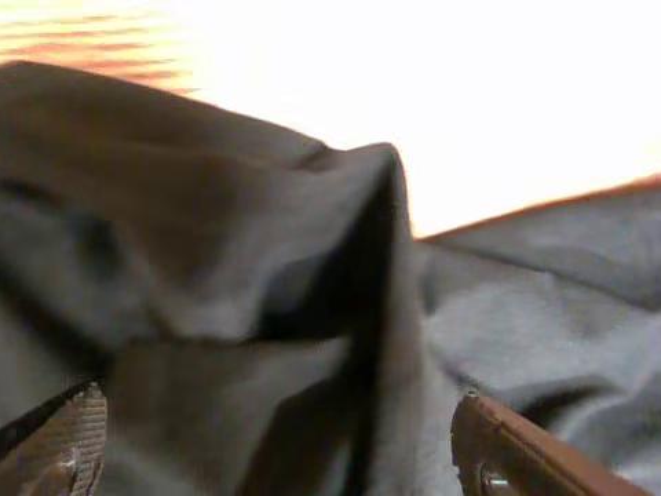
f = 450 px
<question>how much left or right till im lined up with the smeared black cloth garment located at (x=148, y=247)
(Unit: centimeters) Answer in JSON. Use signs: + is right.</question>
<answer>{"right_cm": -4.5}</answer>
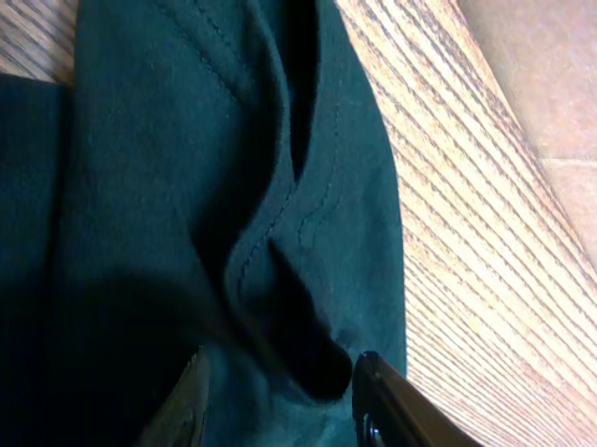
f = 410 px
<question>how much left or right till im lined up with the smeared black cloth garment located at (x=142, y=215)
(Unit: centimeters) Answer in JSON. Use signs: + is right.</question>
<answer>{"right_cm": -3.3}</answer>
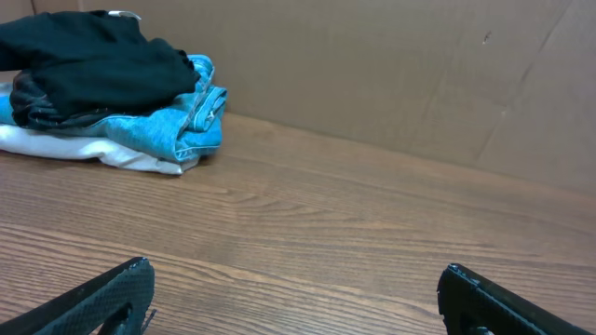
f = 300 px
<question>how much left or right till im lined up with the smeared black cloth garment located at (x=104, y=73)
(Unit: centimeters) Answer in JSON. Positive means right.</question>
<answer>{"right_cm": -22.6}</answer>
